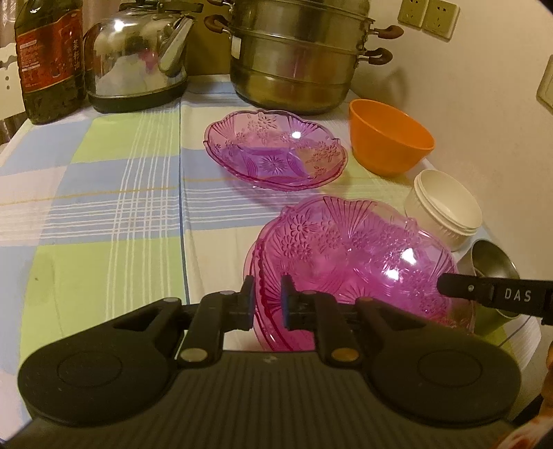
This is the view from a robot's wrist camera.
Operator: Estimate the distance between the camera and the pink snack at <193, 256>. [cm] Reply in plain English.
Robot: I'd need a view that shows the pink snack, and this one doesn't.
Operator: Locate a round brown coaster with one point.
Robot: This image doesn't seem to have a round brown coaster in it.
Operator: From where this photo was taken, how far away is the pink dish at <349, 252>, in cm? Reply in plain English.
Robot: Depth: 23.1 centimeters.
